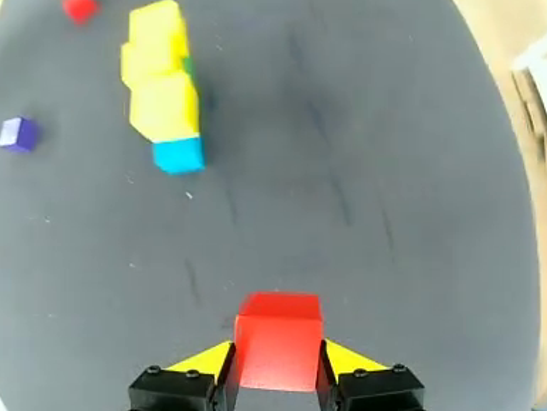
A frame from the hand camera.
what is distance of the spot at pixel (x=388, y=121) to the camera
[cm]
That's 24.0 centimetres.
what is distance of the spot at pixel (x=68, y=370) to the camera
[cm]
That's 21.8 centimetres.
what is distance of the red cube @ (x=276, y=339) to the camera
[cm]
That's 9.4 centimetres.
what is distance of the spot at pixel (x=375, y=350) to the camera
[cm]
That's 21.9 centimetres.
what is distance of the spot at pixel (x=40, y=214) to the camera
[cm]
That's 23.5 centimetres.
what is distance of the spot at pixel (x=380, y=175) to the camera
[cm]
That's 23.5 centimetres.
